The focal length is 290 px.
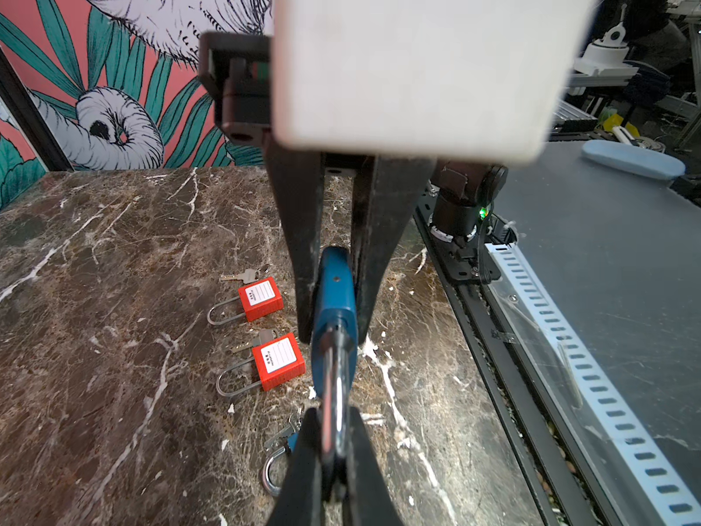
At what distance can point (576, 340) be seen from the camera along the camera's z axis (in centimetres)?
35.4

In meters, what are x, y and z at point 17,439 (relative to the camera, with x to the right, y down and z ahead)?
(-0.302, 0.150, 0.252)

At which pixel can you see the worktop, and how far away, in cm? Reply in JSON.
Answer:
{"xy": [103, 319], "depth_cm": 34.0}

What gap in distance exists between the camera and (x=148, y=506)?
0.230 metres

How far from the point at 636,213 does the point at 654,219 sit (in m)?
0.024

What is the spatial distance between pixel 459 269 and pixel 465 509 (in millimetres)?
250

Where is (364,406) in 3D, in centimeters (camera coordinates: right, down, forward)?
(1.2, 13.0, 29.3)

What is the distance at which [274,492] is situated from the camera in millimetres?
236

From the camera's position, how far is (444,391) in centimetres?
30.8

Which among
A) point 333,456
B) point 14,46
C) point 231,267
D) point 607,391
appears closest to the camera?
point 333,456

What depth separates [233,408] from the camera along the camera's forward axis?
11.17 inches

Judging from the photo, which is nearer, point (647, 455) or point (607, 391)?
point (647, 455)

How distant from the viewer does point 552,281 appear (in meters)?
0.415

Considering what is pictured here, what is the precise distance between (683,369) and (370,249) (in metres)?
0.424

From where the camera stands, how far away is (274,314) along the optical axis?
36.0 centimetres

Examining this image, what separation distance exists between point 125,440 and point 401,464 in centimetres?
24.6

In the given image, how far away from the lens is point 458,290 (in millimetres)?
402

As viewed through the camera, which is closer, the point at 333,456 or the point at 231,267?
the point at 333,456
